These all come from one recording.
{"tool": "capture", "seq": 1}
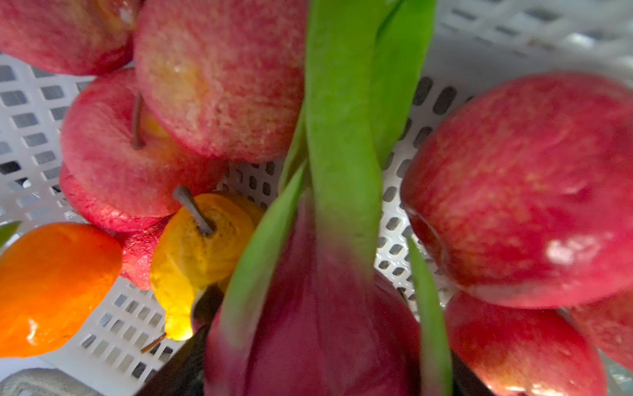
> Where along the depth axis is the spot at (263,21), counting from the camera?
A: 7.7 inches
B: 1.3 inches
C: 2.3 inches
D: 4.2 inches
C: 2.3 inches
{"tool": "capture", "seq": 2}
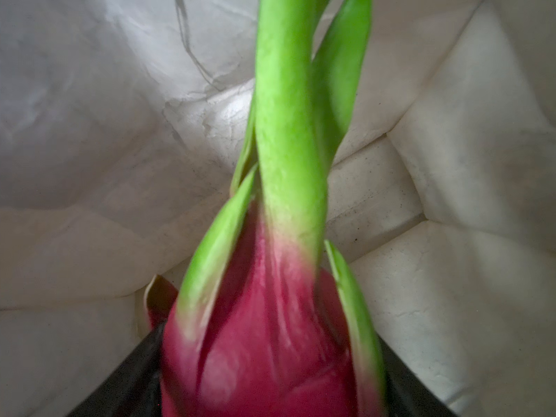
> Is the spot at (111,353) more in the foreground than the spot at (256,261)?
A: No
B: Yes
A: No
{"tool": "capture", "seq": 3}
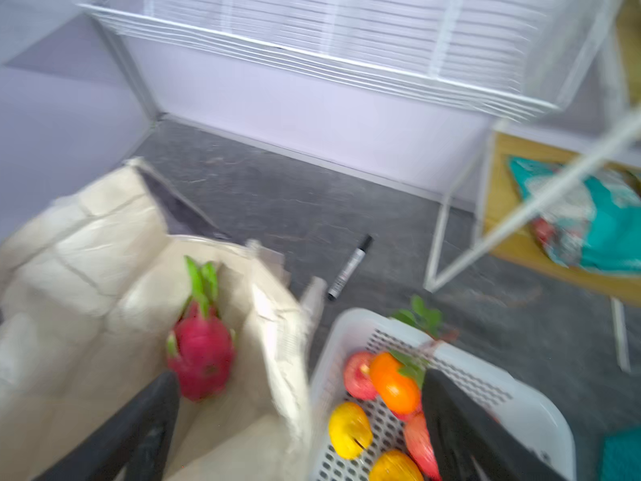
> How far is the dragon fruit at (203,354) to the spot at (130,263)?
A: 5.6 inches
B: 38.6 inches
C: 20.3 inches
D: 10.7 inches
A: 5.6 inches
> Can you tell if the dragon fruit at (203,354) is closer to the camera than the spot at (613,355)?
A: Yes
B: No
A: Yes
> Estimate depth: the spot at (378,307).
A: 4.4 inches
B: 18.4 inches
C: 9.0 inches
B: 18.4 inches
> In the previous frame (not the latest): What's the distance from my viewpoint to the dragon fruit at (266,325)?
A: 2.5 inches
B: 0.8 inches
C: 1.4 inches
A: 2.5 inches
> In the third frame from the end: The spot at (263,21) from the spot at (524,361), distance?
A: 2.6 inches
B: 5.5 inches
B: 5.5 inches
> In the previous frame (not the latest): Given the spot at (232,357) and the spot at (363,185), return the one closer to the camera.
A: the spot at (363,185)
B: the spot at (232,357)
B: the spot at (232,357)
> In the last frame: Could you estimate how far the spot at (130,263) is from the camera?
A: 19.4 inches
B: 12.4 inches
B: 12.4 inches
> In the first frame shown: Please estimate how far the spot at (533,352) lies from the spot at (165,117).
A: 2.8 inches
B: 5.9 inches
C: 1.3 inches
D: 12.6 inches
B: 5.9 inches
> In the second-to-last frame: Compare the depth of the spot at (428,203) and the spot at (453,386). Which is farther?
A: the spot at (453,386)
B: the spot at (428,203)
B: the spot at (428,203)
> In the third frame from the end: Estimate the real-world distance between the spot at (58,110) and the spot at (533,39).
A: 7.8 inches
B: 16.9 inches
A: 7.8 inches
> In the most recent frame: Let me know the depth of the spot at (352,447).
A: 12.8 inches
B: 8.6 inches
A: 12.8 inches
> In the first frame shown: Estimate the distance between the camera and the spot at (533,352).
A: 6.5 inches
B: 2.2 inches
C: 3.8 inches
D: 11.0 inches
C: 3.8 inches
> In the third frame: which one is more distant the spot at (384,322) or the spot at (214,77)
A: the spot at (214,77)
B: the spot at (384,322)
A: the spot at (214,77)
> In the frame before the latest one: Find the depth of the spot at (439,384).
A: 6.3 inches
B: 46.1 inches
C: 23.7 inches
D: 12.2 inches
A: 6.3 inches
